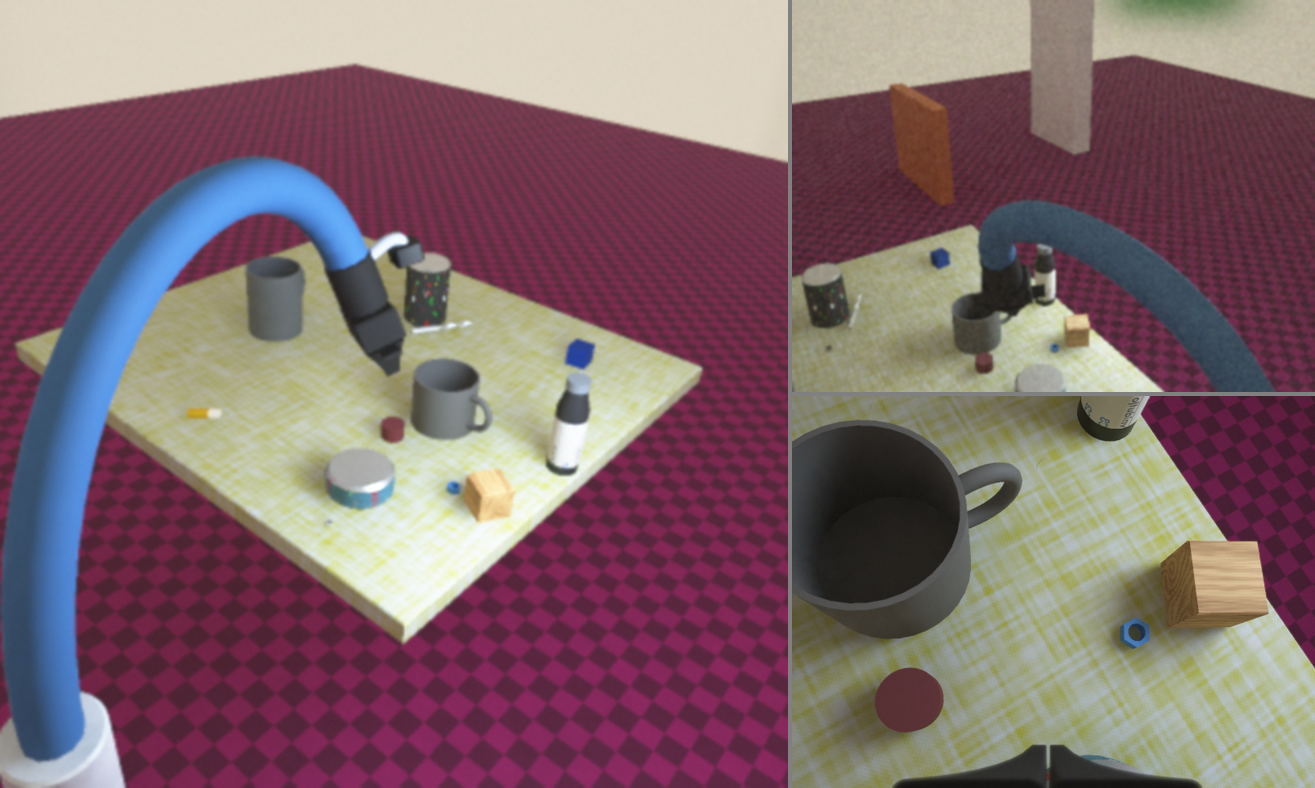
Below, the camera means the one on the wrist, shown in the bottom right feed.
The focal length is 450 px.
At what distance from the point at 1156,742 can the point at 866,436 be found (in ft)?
0.752

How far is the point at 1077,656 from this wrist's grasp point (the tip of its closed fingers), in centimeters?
15.1

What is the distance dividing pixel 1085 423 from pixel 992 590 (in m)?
0.133

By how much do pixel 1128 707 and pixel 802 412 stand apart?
276 mm

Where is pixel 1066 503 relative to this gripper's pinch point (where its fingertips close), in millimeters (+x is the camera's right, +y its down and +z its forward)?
(10, -109, 175)

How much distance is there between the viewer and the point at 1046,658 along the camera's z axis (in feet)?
0.893

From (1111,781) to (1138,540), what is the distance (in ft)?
0.785

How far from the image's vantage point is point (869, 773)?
0.795 ft

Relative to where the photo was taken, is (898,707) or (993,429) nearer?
(898,707)

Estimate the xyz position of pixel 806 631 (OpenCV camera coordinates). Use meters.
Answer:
(-0.139, 0.022, 0.256)

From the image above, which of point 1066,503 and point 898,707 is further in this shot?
point 1066,503

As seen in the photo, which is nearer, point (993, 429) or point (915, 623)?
point (915, 623)

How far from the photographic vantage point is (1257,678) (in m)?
0.289

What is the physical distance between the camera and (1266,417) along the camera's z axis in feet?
3.858

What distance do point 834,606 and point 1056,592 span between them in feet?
0.439

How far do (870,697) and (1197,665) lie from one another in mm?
196

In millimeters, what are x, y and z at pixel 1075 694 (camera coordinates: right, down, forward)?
(13, 61, 269)

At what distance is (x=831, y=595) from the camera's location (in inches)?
10.19

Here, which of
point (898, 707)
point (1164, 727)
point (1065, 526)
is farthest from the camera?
point (1065, 526)

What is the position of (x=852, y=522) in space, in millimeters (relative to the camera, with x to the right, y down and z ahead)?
(-120, -42, 272)

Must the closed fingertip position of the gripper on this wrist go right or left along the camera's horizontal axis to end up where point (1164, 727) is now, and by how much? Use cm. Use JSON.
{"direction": "right", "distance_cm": 6.9}

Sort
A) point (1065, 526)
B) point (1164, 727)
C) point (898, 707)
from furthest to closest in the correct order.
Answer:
point (1065, 526) → point (1164, 727) → point (898, 707)

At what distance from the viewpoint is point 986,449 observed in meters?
0.302

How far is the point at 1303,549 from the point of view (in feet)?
3.577

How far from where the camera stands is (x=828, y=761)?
0.241 m

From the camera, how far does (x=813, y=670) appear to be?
0.824 ft
